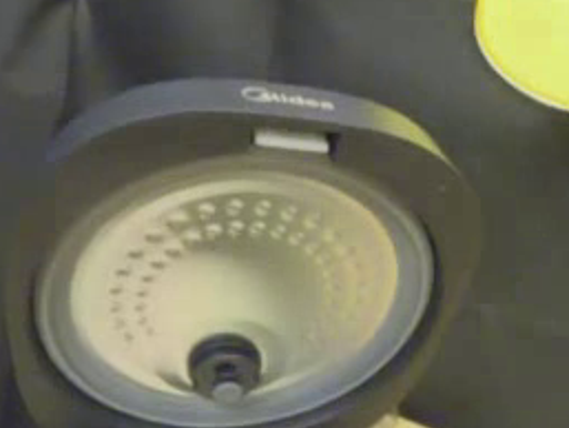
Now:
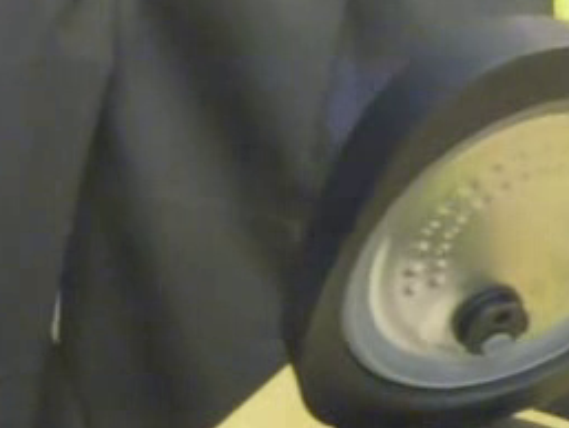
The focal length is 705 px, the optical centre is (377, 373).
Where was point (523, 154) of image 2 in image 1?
[198, 209]
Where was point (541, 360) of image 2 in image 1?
[310, 405]
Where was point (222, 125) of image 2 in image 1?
hidden
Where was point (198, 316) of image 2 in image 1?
hidden
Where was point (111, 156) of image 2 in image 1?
hidden
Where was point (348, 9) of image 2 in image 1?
[281, 37]
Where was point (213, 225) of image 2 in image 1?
hidden
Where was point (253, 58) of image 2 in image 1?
hidden
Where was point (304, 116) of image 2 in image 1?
hidden
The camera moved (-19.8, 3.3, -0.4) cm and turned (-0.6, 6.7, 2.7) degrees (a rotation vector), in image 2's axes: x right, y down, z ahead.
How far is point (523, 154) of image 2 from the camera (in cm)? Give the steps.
Same point in image 1: (198, 209)
Lens distortion: too large to triangulate
Depth ≈ 30.3 cm
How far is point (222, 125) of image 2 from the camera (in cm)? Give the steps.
Same point in image 1: hidden, so can't triangulate
Depth ≈ 83.9 cm
